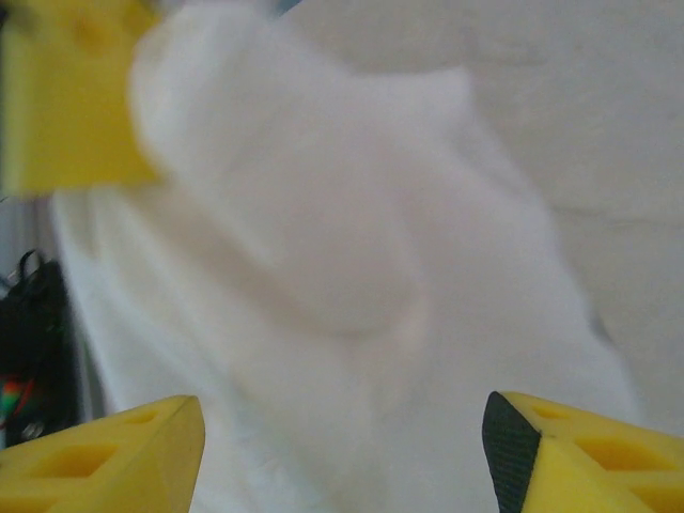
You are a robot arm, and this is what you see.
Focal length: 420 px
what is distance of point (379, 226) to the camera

Maybe 327 mm.

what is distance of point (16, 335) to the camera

Maybe 366 mm.

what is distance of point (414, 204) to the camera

Maybe 327 mm.

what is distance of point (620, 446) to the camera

Maybe 70 mm.

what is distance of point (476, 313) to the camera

Maybe 270 mm.

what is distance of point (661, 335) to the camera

Maybe 228 mm.

